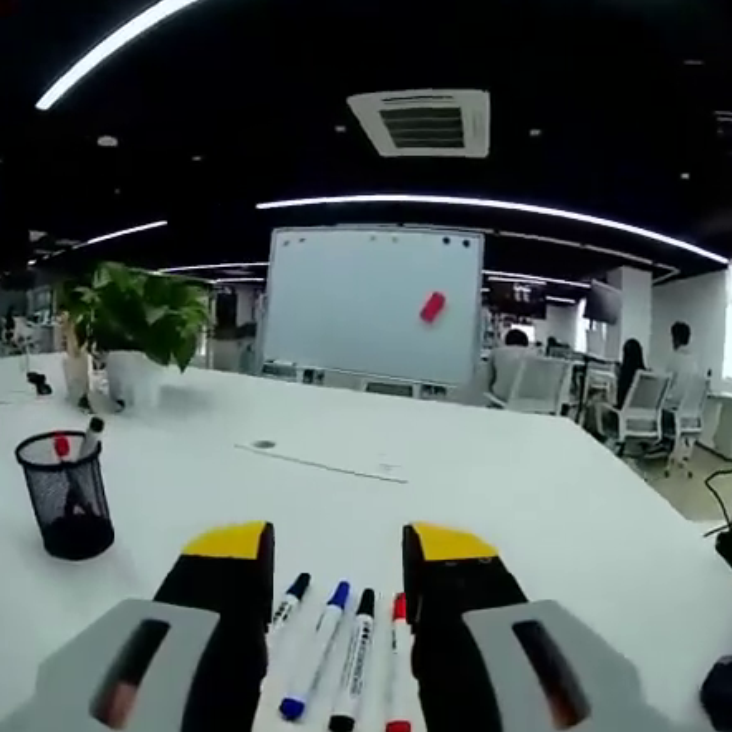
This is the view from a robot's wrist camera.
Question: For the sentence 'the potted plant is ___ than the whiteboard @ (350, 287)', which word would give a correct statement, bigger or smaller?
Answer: smaller

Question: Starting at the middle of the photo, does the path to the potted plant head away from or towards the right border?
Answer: away from

